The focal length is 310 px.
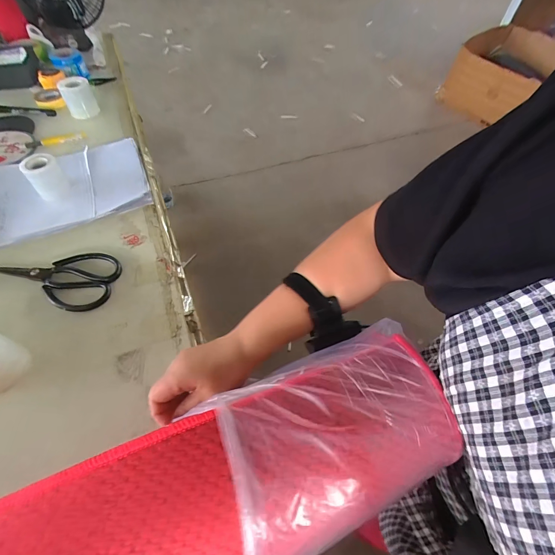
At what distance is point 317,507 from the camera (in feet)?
0.777

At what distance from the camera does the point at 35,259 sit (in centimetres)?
50.0

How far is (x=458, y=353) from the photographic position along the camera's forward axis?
0.802 feet

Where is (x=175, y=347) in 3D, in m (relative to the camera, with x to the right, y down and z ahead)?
(-0.145, 0.100, 0.437)

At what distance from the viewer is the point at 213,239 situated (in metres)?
2.058

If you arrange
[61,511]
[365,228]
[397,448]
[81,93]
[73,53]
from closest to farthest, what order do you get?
1. [61,511]
2. [397,448]
3. [365,228]
4. [81,93]
5. [73,53]

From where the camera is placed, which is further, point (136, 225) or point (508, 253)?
point (136, 225)

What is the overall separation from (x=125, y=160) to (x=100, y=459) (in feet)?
1.943

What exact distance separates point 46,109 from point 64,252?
512mm

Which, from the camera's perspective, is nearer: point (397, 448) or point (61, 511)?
point (61, 511)

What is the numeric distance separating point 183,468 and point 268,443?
0.066 meters

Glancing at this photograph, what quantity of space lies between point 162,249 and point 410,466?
1.525 feet

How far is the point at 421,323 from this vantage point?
140.8 centimetres

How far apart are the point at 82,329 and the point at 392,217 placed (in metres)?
0.443

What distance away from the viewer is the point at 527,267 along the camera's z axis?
0.630 ft

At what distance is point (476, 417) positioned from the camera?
8.81 inches

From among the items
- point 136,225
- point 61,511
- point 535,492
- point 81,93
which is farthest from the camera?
point 81,93

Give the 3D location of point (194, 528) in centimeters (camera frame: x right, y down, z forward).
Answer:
(-5.9, 17.7, 21.7)

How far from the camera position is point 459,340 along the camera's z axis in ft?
0.804

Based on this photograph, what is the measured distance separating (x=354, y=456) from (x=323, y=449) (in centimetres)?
2.7

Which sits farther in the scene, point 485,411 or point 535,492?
point 485,411

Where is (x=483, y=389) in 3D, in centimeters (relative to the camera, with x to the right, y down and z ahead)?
(14.8, 8.1, 22.1)

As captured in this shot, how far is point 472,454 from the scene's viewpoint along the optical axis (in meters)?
0.227
